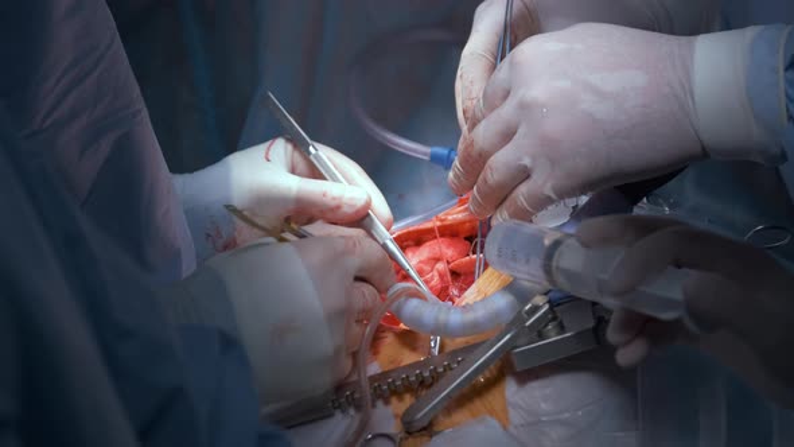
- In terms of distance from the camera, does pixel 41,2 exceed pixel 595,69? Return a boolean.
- false
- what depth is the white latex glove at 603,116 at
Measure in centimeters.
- 42.2 centimetres
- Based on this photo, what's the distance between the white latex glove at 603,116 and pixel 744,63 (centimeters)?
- 7.9 centimetres
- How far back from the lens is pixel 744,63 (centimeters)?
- 39.2 centimetres
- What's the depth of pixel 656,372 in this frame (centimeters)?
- 37.6 centimetres
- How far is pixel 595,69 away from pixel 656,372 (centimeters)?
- 18.1 centimetres
